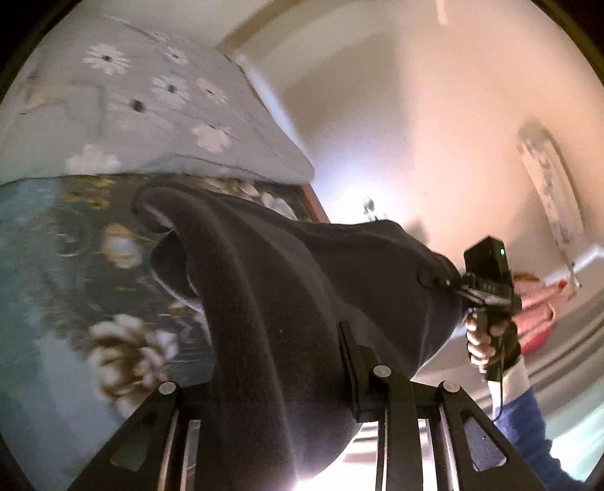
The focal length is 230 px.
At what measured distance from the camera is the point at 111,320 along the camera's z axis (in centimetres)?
24.4

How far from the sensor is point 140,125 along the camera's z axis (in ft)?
1.094

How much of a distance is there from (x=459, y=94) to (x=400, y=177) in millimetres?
981

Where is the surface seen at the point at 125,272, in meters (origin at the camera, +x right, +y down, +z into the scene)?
(-0.291, 0.014, 0.291)

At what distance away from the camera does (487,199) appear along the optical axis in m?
1.550

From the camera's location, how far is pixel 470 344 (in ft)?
0.862

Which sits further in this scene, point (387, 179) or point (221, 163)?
point (387, 179)

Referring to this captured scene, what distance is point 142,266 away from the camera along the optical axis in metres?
0.321

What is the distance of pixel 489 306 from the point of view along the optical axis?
244 millimetres

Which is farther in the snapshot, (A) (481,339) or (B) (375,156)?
(B) (375,156)

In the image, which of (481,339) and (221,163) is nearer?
(481,339)

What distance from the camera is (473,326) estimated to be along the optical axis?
10.05 inches

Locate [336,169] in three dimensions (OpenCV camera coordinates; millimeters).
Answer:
(292, -895, 2090)

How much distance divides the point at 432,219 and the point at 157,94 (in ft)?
7.155

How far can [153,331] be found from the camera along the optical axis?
295mm

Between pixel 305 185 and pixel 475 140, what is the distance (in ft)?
5.150

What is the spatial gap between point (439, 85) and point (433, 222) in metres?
1.268
